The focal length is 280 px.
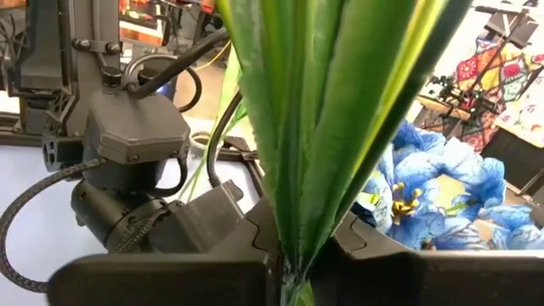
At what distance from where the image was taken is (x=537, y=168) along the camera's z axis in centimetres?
385.3

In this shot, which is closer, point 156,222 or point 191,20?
point 156,222

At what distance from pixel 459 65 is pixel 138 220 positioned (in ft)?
14.557

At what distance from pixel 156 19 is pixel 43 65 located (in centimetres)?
137.1

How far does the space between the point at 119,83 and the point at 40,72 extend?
278 millimetres

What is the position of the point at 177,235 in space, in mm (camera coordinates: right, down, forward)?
(-58, 53, 172)

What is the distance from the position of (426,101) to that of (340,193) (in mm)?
3186

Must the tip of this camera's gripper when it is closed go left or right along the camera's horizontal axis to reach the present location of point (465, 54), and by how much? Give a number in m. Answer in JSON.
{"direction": "right", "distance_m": 2.544}

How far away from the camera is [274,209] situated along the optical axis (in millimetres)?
70

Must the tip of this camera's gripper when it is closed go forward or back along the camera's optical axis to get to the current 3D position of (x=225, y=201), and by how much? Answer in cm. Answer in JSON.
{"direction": "forward", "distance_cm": 8.0}

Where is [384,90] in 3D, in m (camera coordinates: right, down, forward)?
(0.023, -0.012, 0.055)

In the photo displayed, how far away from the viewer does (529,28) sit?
3517mm

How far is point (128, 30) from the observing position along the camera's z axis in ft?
4.216

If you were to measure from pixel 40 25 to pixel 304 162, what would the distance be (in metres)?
0.421

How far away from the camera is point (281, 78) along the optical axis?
59 mm

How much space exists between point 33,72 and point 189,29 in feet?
13.213

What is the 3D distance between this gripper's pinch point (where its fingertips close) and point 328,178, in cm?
4.7

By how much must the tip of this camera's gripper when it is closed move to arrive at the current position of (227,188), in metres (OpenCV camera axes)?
(-0.041, 0.009, 0.086)

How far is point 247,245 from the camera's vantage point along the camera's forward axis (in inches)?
2.39

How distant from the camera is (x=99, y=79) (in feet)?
0.769

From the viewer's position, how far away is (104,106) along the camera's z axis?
17.4cm

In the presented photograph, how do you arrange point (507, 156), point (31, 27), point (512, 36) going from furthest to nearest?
1. point (507, 156)
2. point (512, 36)
3. point (31, 27)

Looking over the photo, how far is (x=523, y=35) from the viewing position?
3.542m

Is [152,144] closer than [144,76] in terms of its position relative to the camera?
Yes

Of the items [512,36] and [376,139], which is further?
[512,36]

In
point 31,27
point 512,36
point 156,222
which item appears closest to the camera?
point 156,222

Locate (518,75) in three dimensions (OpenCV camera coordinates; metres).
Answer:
(3.369, -1.012, 3.703)
